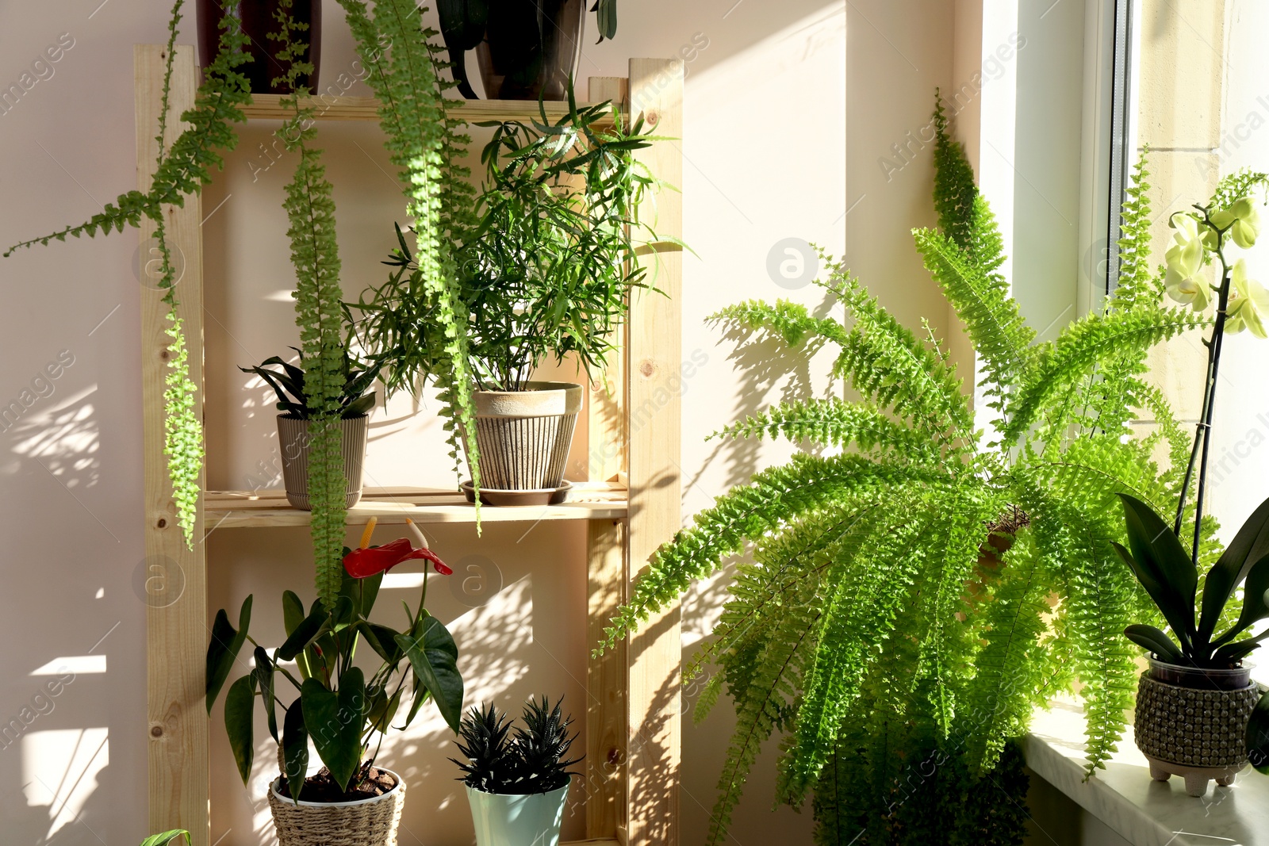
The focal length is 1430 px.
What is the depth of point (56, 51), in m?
1.923
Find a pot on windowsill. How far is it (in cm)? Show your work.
Position in the image: (1194, 722)
Endpoints: (1192, 667), (1198, 795)
Apparent size = sqrt((1198 - 1192)^2 + (795 - 667)^2) = 128 px
Real size ≈ 14.2 cm
Distance = focal length * real size / apparent size = 1430 * 14.2 / 128 = 158.6 cm
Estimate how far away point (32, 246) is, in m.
1.913
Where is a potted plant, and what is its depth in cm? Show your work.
Position in the image: (522, 291)
Endpoints: (469, 462), (594, 108)
Apparent size = sqrt((594 - 469)^2 + (462 - 108)^2) = 375 px
Real size ≈ 47.5 cm
Distance = focal length * real size / apparent size = 1430 * 47.5 / 375 = 181.1 cm
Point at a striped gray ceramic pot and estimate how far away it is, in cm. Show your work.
Position in the image: (526, 434)
Endpoints: (492, 488), (560, 382)
Apparent size = sqrt((560 - 492)^2 + (488 - 382)^2) = 126 px
Real size ≈ 16.1 cm
Distance = focal length * real size / apparent size = 1430 * 16.1 / 126 = 182.7 cm
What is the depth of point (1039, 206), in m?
2.165
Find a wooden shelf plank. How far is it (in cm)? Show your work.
Position in the image: (406, 505)
Endpoints: (208, 513), (623, 505)
Apparent size = sqrt((623 - 208)^2 + (513 - 505)^2) = 415 px
Real size ≈ 54.1 cm
Distance = focal length * real size / apparent size = 1430 * 54.1 / 415 = 186.4 cm
